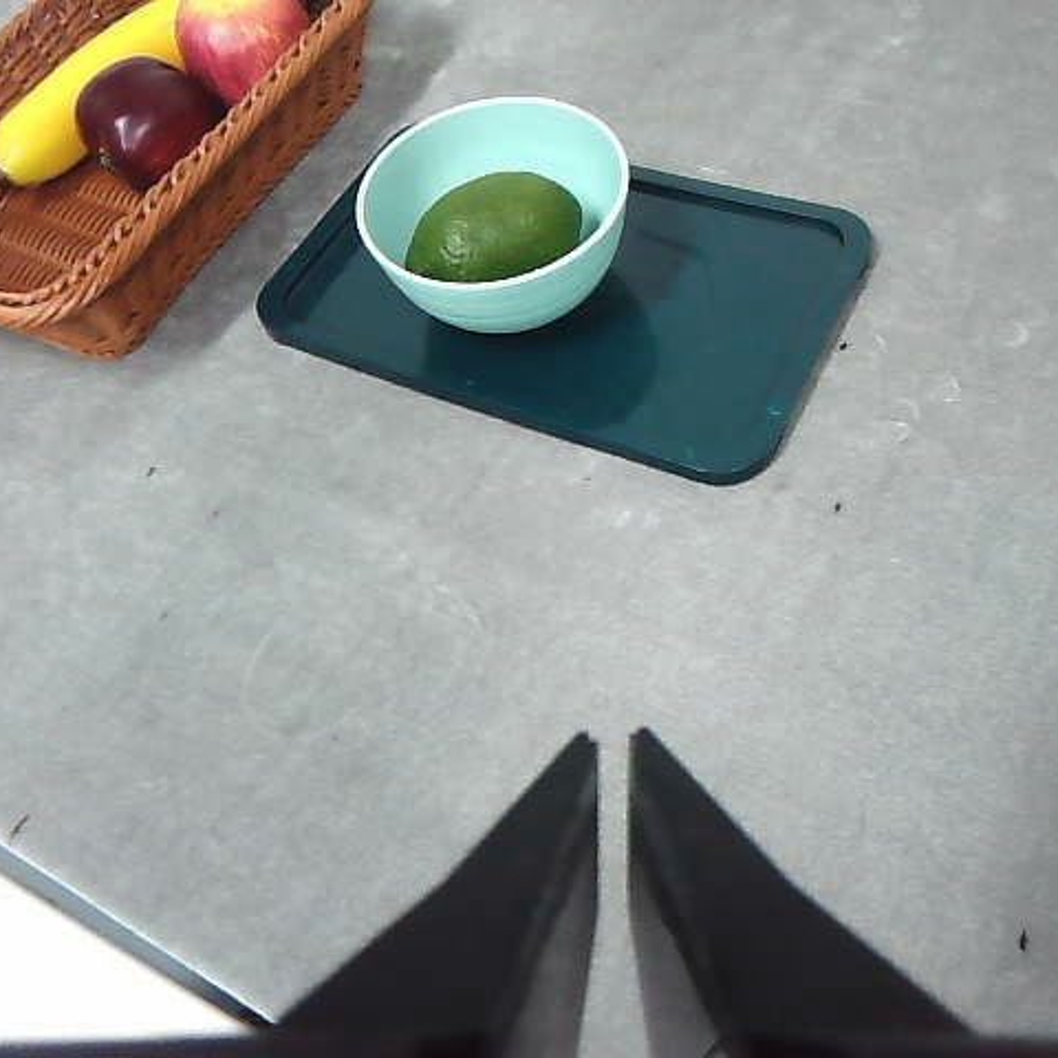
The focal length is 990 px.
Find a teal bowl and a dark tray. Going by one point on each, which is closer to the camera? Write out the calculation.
Teal bowl: at (525, 278), depth ≈ 40.1 cm
Dark tray: at (735, 329), depth ≈ 44.8 cm
Compare the depths: 40.1 < 44.8
Closer to the camera: teal bowl
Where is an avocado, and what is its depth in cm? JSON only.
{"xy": [497, 228], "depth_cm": 42.7}
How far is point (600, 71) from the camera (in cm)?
56.9
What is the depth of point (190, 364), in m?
0.482
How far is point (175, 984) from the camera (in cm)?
32.9
